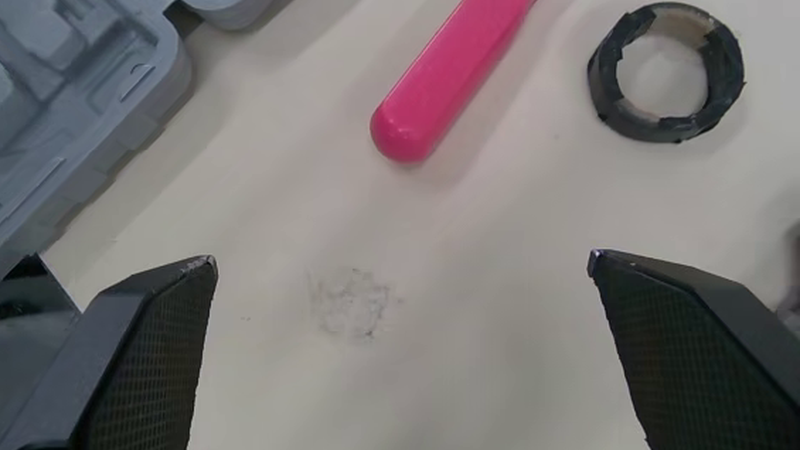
object width the black tape roll = 4.1 cm
the black tape roll depth from viewpoint = 17.3 cm
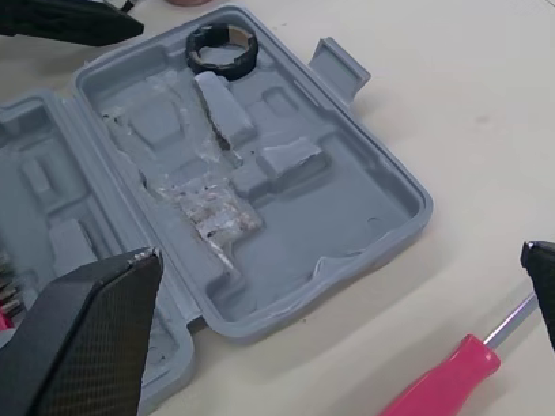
the black tape roll depth from viewpoint = 33.6 cm
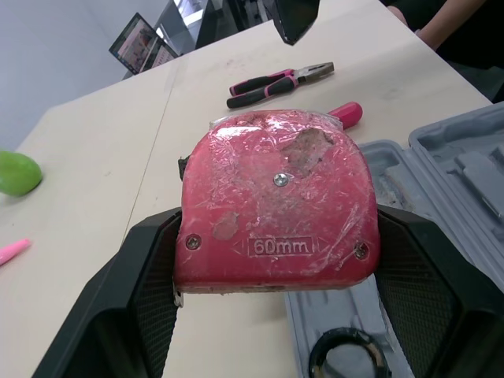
the tool case depth from viewpoint = 22.5 cm
